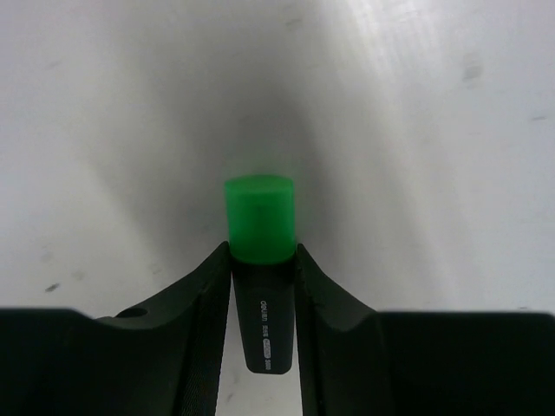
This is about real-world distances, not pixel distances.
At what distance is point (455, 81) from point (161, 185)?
0.385 feet

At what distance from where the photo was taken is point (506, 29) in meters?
0.11

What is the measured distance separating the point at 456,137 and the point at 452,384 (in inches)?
4.51

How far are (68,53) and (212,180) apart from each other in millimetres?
68

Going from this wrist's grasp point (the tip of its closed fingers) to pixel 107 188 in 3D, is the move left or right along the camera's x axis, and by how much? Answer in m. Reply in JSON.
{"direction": "left", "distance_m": 0.067}

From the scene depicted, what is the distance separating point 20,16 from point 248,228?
106 millimetres

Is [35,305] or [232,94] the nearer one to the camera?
[232,94]

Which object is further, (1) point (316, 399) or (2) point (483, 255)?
(2) point (483, 255)

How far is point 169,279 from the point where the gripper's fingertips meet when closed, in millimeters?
54

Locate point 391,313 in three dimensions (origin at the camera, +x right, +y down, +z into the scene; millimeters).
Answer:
(11, 10, 33)

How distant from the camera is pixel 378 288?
16.0 cm

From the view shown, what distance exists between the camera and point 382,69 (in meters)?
0.11

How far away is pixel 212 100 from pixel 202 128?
0.01m

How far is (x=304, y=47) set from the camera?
0.11m

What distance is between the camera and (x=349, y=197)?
13.8cm

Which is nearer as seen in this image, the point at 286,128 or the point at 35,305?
the point at 286,128

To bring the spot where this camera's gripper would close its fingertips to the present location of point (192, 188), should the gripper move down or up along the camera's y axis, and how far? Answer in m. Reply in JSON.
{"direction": "up", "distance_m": 0.027}

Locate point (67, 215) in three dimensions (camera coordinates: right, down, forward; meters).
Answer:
(-0.097, 0.001, 0.154)

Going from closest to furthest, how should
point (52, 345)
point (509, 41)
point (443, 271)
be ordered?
point (52, 345) < point (509, 41) < point (443, 271)

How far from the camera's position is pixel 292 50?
11.3cm

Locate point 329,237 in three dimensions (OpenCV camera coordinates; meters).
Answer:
(0.022, 0.010, 0.148)

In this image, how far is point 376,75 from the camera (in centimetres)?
11.5

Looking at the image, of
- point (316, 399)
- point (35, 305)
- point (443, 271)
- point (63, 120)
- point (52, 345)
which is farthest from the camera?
point (35, 305)

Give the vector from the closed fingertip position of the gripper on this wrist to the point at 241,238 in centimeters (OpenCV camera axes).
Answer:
(-0.7, -0.7, -2.2)

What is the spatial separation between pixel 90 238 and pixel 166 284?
0.04 metres

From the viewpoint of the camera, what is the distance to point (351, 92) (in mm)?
118

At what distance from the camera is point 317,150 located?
130 millimetres
